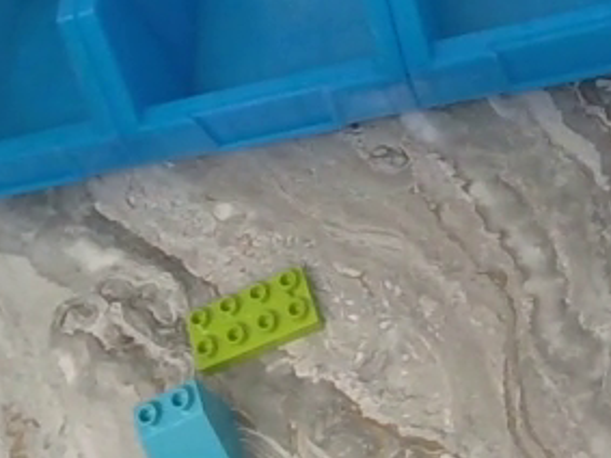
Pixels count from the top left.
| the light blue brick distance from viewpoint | 35.5 centimeters |
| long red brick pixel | Not in view |
